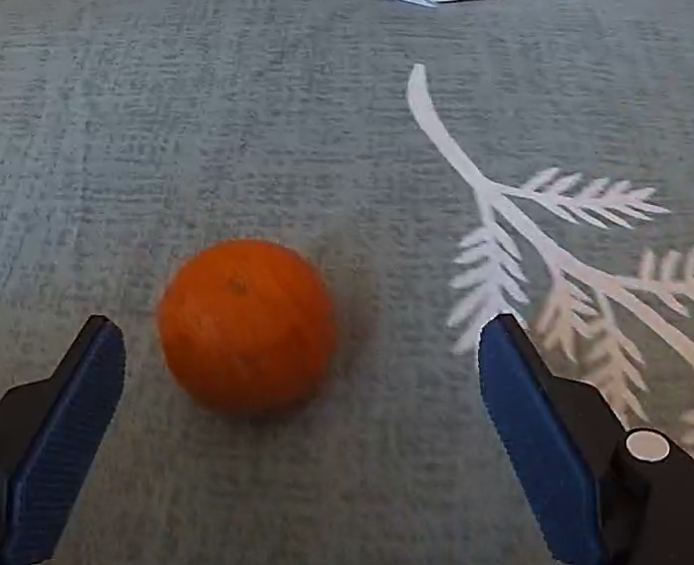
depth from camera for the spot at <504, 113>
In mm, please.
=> Somewhere near 191 mm.
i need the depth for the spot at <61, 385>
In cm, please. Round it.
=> About 9 cm from the camera.
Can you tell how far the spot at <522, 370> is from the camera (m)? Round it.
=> 0.10 m from the camera.
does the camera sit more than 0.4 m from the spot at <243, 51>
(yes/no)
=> no
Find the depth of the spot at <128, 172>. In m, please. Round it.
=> The depth is 0.18 m.
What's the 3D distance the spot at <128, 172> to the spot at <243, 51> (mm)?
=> It's about 66 mm.
